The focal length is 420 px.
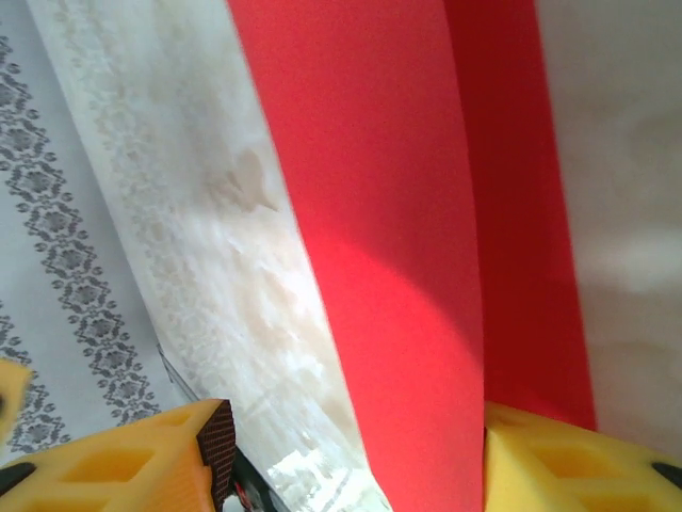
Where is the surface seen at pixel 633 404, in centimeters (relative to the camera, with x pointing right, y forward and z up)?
(5.7, 8.0, -2.8)

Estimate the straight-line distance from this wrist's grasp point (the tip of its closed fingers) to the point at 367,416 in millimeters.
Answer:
78

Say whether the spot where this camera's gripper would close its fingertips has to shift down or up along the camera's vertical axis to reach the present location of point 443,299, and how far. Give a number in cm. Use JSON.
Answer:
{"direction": "up", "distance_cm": 2.6}

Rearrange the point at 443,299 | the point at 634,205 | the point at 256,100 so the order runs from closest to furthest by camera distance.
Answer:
1. the point at 634,205
2. the point at 443,299
3. the point at 256,100

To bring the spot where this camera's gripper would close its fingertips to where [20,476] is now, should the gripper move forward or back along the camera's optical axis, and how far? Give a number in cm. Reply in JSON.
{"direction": "back", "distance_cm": 3.1}

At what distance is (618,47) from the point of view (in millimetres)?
62

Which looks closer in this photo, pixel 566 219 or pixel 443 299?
pixel 566 219

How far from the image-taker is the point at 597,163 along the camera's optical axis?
70 millimetres

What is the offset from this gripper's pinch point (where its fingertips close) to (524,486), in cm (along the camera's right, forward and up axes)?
(2.6, -3.4, 0.3)

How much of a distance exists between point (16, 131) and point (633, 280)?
28.80 inches

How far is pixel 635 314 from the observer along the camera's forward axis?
0.243 feet

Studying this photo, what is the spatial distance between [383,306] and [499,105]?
0.069 metres

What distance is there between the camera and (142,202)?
389 mm

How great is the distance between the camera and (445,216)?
9.8cm

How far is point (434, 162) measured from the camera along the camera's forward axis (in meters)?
0.096

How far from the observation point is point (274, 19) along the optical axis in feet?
0.411

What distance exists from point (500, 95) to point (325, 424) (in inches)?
7.13

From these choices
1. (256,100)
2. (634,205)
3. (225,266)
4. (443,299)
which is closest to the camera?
(634,205)

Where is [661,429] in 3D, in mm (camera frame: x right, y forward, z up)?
(60, 78, -32)

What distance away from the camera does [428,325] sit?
11.4cm

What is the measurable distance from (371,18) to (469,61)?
2.8 centimetres

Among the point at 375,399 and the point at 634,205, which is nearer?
the point at 634,205

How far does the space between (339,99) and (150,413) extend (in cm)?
76.4

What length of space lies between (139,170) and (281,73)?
0.884 ft

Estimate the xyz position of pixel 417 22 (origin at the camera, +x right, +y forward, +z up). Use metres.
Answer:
(0.016, 0.086, 0.049)

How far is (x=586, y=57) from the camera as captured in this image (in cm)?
6.6
